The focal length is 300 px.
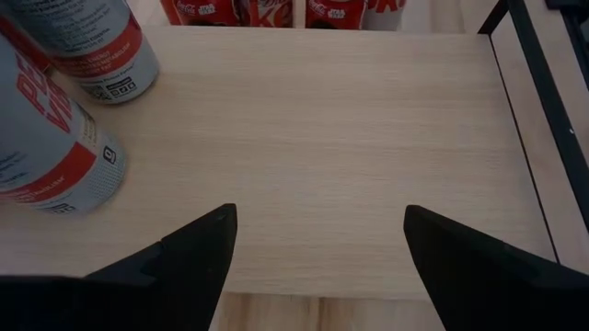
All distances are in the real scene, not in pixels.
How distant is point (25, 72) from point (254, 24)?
251 millimetres

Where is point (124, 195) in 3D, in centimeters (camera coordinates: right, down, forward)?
(-10.5, 1.7, 18.1)

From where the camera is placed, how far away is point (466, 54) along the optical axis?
0.740 ft

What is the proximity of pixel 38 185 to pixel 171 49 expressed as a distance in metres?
0.14

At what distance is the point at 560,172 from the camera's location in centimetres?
17.1

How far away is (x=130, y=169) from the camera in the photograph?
188 mm

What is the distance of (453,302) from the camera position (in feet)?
0.26

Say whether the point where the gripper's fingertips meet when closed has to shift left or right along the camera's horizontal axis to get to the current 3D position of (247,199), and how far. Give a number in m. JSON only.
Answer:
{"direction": "left", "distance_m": 0.040}

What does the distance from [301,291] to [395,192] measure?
0.08 metres

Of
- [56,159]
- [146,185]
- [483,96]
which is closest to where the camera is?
[56,159]

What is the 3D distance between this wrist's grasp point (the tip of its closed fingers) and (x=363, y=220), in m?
0.07

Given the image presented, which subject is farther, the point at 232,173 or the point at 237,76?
the point at 237,76

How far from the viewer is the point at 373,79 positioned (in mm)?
217

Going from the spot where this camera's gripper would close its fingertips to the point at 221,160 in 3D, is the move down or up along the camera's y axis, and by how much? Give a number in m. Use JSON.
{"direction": "up", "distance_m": 0.024}

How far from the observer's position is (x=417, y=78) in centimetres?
21.7

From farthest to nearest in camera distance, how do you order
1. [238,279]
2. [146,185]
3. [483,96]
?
1. [483,96]
2. [146,185]
3. [238,279]

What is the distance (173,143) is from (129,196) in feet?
0.14

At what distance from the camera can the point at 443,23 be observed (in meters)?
0.44

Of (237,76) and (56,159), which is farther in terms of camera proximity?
(237,76)

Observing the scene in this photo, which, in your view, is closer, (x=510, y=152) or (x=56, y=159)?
(x=56, y=159)

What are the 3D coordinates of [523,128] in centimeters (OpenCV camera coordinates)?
(15.3, -2.7, 19.9)

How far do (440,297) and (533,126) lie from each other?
0.579 feet

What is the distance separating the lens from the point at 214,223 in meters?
0.09

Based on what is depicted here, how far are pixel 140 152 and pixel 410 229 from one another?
0.17 meters

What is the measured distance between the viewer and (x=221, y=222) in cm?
8.8

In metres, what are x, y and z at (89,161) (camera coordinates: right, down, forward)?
(-0.103, -0.003, 0.148)

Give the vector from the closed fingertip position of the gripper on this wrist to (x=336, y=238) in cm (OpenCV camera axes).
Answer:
(1.3, 2.2, 6.2)
